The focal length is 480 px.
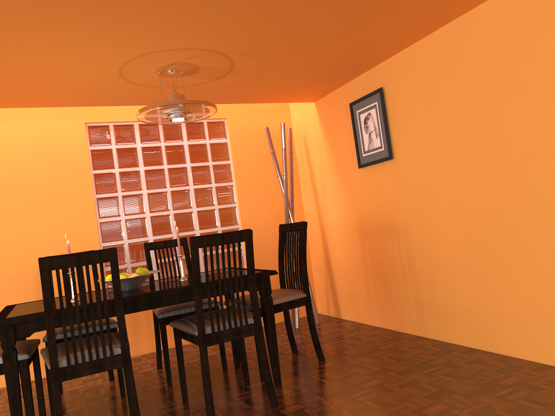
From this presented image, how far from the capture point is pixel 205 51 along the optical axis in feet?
7.94

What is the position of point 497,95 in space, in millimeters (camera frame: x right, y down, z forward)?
(1041, -533, 2276)

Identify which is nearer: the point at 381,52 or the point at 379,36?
the point at 379,36

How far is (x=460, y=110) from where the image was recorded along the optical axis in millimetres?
2481

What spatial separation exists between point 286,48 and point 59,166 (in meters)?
1.86

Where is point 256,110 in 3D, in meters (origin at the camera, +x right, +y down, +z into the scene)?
(-0.18, -0.82, 4.03)

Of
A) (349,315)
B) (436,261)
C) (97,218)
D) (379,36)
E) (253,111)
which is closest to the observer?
(379,36)

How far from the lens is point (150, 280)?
303cm

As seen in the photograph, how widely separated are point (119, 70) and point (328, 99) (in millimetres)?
1625

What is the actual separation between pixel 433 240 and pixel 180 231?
188 cm

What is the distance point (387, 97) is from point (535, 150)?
1.07 m

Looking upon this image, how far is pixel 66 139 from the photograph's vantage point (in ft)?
11.1

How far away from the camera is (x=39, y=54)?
2180 millimetres

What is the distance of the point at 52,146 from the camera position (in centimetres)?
335

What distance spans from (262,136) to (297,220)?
77 cm

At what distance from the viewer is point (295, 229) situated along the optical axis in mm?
2845

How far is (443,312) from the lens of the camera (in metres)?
2.76

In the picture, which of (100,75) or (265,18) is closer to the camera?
(265,18)

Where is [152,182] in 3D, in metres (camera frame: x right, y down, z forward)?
(-0.95, -0.19, 3.64)

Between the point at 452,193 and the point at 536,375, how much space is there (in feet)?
3.18

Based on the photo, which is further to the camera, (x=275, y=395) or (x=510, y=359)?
(x=510, y=359)

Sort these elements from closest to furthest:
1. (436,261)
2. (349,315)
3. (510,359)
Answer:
(510,359), (436,261), (349,315)

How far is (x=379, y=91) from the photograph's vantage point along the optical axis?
302 cm
